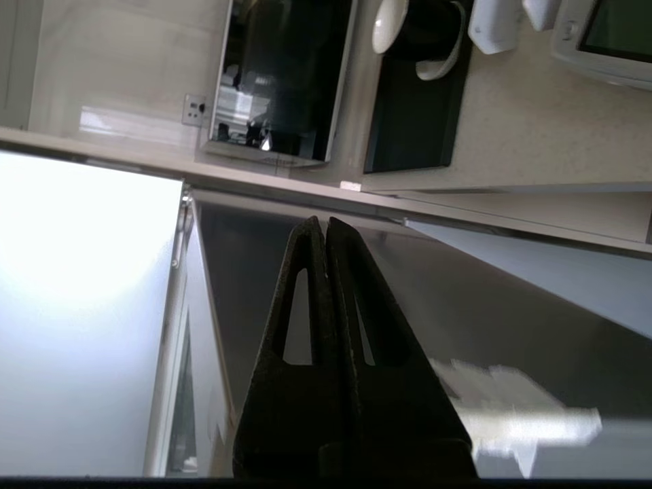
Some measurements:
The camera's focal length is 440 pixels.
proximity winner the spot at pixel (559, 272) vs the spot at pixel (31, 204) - The spot at pixel (31, 204)
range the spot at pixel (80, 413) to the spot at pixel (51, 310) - 16 cm
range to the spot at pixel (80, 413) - 64 cm
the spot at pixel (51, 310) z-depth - 61 cm
